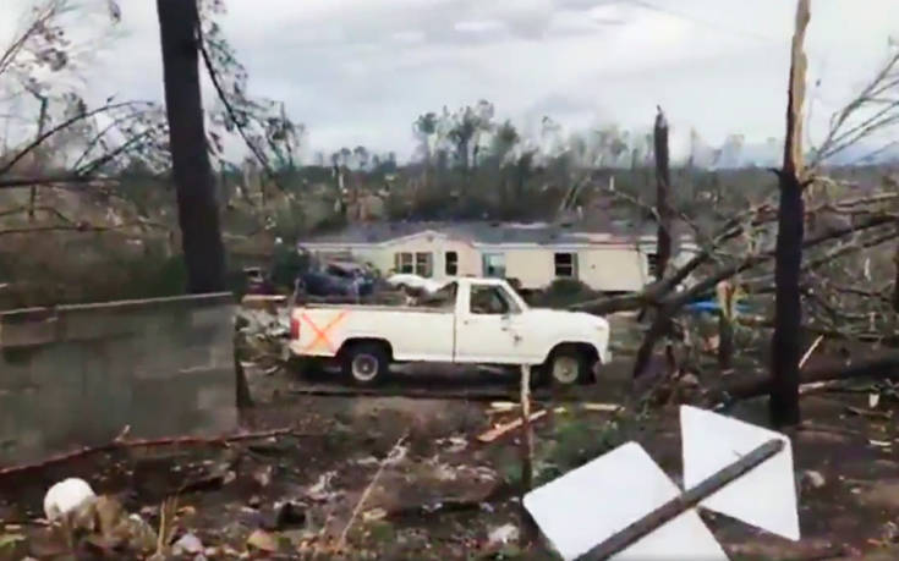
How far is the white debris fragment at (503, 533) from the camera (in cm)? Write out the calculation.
Endpoints: (488, 539), (519, 529)
Physical size ≈ 18.3 cm
Size in the image = √((519 - 488)² + (539 - 529)²) = 33 px
Focal length ≈ 1120 px
Depth = focal length × physical size / size in the image = 1120 × 18.3 / 33 = 621.1 cm
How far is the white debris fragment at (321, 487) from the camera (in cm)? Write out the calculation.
Endpoints: (305, 493), (334, 493)
Physical size ≈ 19.8 cm
Size in the image = 334 - 305 = 29 px
Depth = focal length × physical size / size in the image = 1120 × 19.8 / 29 = 764.7 cm
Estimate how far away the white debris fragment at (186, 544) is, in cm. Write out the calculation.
Endpoints: (172, 546), (203, 546)
Physical size ≈ 16.7 cm
Size in the image = 203 - 172 = 31 px
Depth = focal length × physical size / size in the image = 1120 × 16.7 / 31 = 603.4 cm
